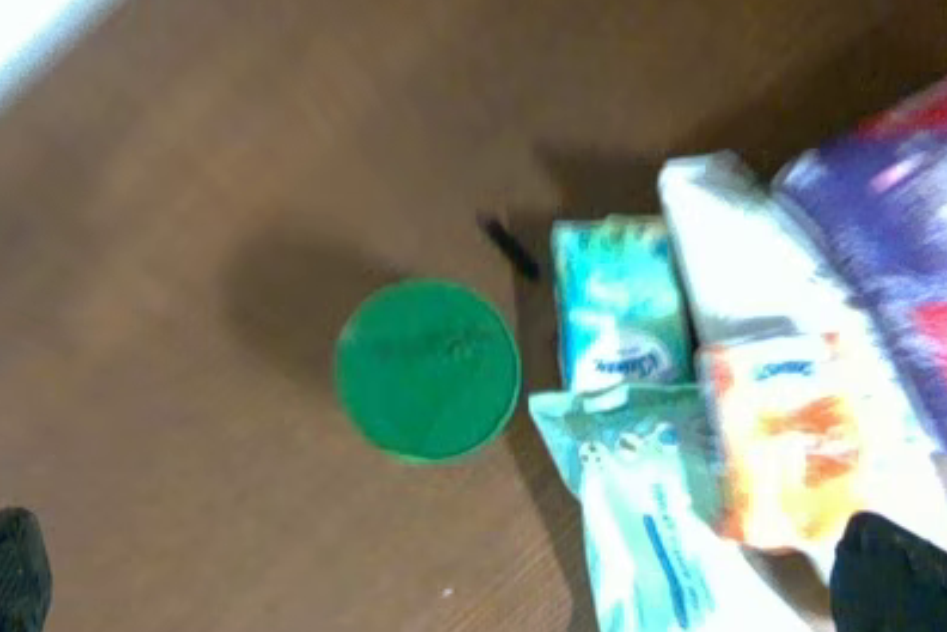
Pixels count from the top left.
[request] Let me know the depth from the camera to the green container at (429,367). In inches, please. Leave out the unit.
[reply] 10.6
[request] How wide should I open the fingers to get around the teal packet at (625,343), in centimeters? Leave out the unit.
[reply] 5.0
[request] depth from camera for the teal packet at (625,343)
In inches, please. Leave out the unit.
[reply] 12.5
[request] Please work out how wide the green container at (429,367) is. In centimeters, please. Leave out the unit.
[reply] 6.4
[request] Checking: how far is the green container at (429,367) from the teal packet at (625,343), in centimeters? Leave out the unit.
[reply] 9.4
